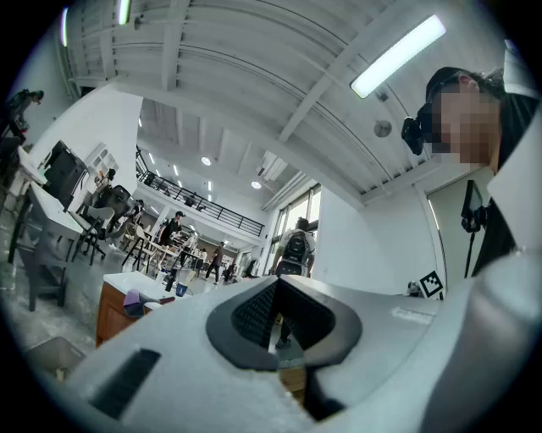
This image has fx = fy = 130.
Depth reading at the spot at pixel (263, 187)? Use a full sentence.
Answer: The spot at pixel (263, 187) sits 7.30 metres from the camera.
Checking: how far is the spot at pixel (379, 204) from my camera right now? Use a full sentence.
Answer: The distance between the lens and the spot at pixel (379, 204) is 1.91 metres.
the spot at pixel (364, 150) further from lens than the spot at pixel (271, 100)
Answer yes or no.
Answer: yes
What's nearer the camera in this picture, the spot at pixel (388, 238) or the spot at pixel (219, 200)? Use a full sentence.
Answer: Between the spot at pixel (388, 238) and the spot at pixel (219, 200), the one more in the foreground is the spot at pixel (388, 238).
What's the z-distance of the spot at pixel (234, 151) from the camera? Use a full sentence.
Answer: The spot at pixel (234, 151) is at a depth of 6.23 metres.
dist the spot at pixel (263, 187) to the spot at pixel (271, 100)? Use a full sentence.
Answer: The segment joining the spot at pixel (263, 187) and the spot at pixel (271, 100) has a length of 6.06 metres.
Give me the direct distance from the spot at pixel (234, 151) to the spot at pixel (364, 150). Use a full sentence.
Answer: Taking depth into account, the spot at pixel (234, 151) and the spot at pixel (364, 150) are 6.29 metres apart.
